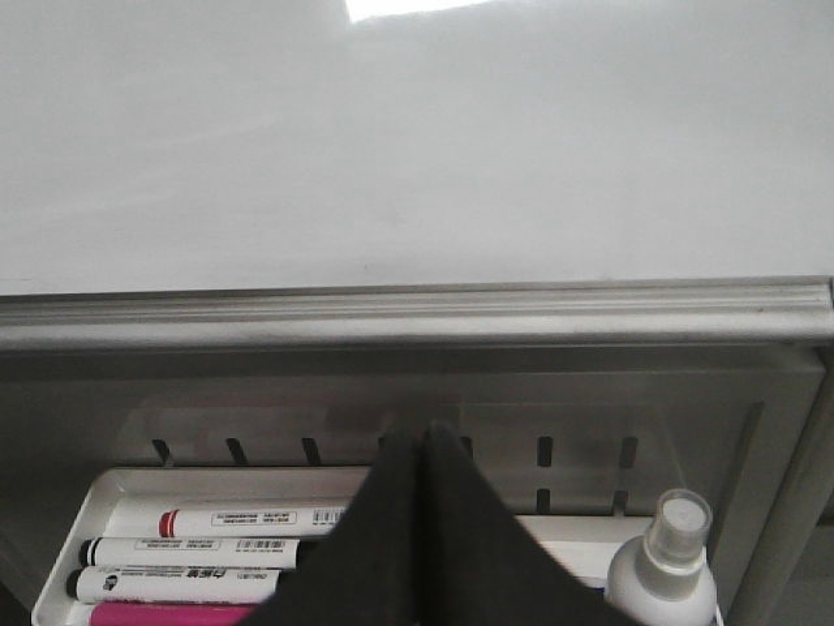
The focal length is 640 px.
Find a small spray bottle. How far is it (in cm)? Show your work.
Location: (663, 569)
Edges: (613, 557), (706, 557)
Size in pixels = 706 - 613 = 93 px
Physical size ~ 3.7 cm
Distance from the camera = focal length * physical size / size in pixels = 640 * 3.7 / 93 = 25.5 cm
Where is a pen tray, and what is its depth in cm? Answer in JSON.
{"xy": [77, 535], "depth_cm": 32.6}
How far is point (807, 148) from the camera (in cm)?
21.7
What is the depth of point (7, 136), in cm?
24.1
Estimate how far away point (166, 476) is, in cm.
34.7
